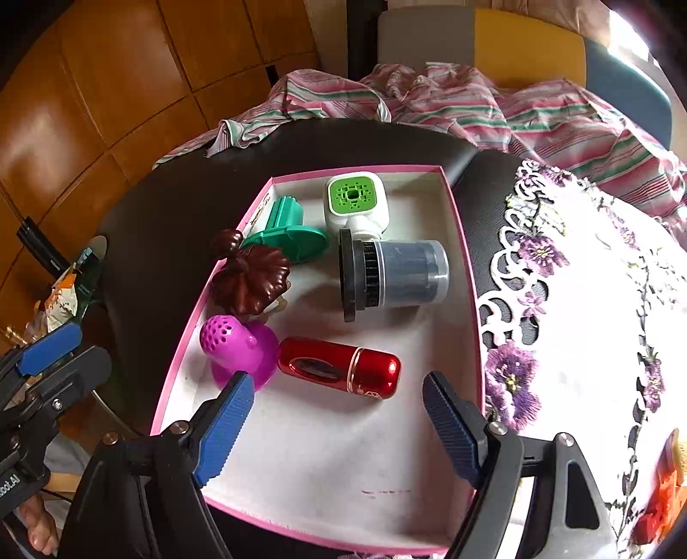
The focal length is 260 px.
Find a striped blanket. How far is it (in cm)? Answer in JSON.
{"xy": [454, 101], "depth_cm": 42.4}
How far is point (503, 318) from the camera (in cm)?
16.4
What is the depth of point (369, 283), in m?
0.148
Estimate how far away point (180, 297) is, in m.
0.244
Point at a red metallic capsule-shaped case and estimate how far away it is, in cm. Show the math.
Location: (351, 369)
Edges: (334, 387), (343, 345)
Size in the image = √((343 - 334)² + (387 - 345)²) = 43 px
Actual size ≈ 2.4 cm
Distance from the camera = focal length × actual size / size in the image = 260 × 2.4 / 43 = 14.5 cm
